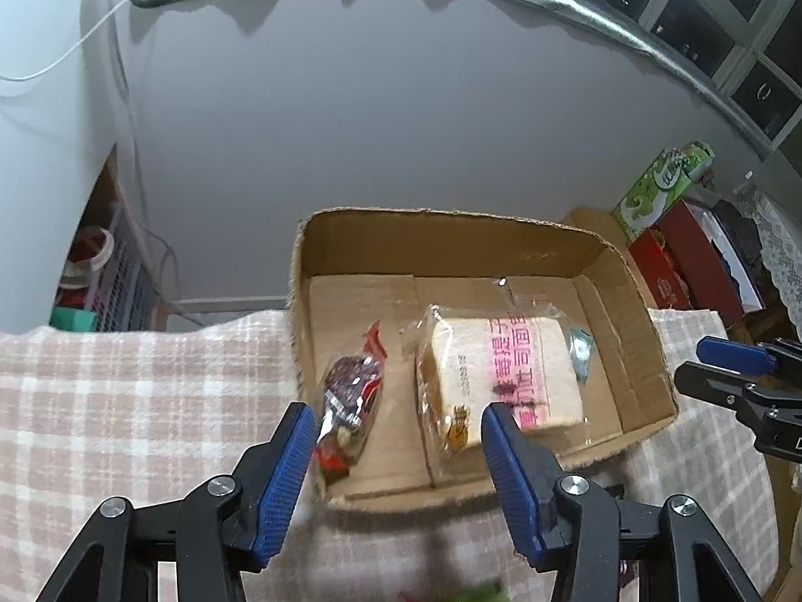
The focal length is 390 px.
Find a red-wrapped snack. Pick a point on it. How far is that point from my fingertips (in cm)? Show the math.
Where the fingertips would meet: at (397, 411), depth ≈ 13.1 cm
Red-wrapped snack: at (351, 382), depth ≈ 19.3 cm
Forward = object depth − fingertip depth = 19.3 − 13.1 = 6.2 cm
Right of the fingertips ≈ -2.4 cm
Down from the fingertips ≈ 0.1 cm
Total distance = √(forward² + right² + down²) = √(6.2² + (-2.4)² + 0.1²) = 6.6 cm
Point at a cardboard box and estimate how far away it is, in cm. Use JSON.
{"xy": [361, 266], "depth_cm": 27.2}
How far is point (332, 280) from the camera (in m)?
0.271
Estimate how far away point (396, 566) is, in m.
0.193
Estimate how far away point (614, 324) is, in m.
0.296
